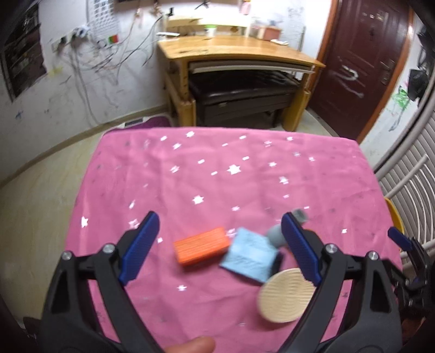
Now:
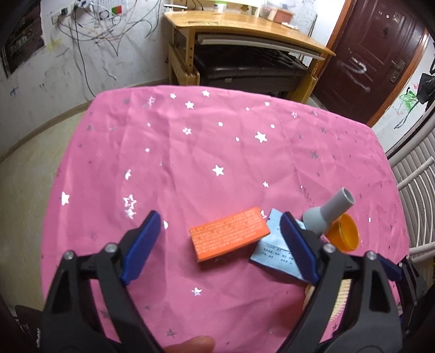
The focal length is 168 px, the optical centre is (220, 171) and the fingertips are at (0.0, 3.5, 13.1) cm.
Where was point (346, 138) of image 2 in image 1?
[321, 157]
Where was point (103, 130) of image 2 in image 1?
[110, 168]
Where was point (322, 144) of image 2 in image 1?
[292, 168]
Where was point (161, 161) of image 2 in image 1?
[156, 194]
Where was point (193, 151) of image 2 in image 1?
[179, 186]
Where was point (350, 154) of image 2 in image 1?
[324, 172]
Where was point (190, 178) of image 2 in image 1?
[177, 206]
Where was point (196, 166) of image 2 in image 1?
[182, 197]
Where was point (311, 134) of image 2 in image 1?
[282, 160]
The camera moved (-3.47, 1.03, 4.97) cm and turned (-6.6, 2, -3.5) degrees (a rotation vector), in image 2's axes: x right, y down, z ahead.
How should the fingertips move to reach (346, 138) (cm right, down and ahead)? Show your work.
In image 1: (321, 157)
Lens distortion: too large to triangulate
Depth ≈ 22.8 cm
Right of the camera ≈ 22.0 cm
Down from the camera ≈ -5.7 cm
Offset = (right, down, depth) − fingertips = (22.0, -5.7, 22.8) − (0.0, 3.5, 13.1) = (22.0, -9.2, 9.7) cm
Would the fingertips close on that exact spot? no
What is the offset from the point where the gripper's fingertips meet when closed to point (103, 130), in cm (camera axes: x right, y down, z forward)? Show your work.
In image 1: (110, 168)
Lens distortion: too large to triangulate
Depth ≈ 16.4 cm
Right of the camera ≈ -14.3 cm
Down from the camera ≈ -5.0 cm
Offset = (right, down, depth) − fingertips = (-14.3, -5.0, 16.4) − (0.0, 3.5, 13.1) = (-14.3, -8.5, 3.3) cm
Would the fingertips close on that exact spot? no
